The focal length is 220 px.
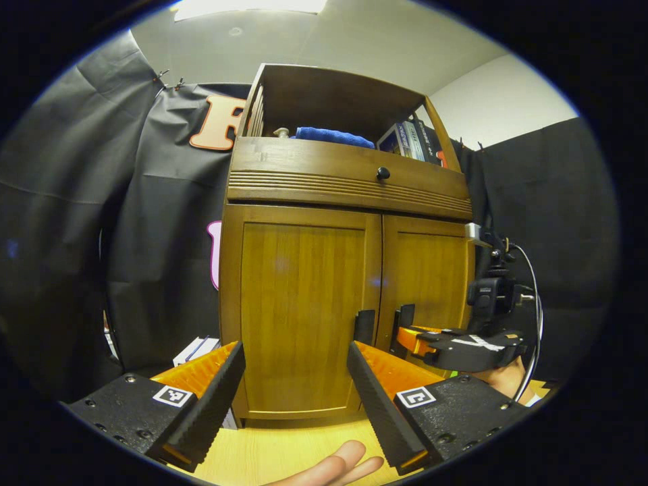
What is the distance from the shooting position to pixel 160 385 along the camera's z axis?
0.184 feet

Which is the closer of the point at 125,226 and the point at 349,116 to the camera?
the point at 125,226

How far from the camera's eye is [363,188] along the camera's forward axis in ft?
1.24

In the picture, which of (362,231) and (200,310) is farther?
(200,310)

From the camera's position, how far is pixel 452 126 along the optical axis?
1069mm

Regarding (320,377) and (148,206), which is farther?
(148,206)

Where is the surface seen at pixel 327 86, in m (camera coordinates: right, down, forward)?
(0.035, -0.592, 0.539)

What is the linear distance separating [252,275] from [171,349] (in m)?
0.56

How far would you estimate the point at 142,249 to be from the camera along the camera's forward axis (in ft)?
1.48

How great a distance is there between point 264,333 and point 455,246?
43.7 centimetres

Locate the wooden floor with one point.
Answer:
[285,445]

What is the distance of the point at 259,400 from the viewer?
0.30 meters

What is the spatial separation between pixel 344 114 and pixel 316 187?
571mm

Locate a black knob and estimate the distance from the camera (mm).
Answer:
[383,173], 372 mm

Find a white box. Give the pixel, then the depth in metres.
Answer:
(194, 351), 0.329 metres

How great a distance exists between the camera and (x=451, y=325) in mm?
405

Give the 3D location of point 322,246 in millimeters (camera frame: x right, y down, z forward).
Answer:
(-3, 6, 351)

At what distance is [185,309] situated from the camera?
1.866 feet

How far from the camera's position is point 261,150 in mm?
345

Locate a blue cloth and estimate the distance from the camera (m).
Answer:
[333, 136], 0.404 m

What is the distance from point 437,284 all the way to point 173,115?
1043 millimetres
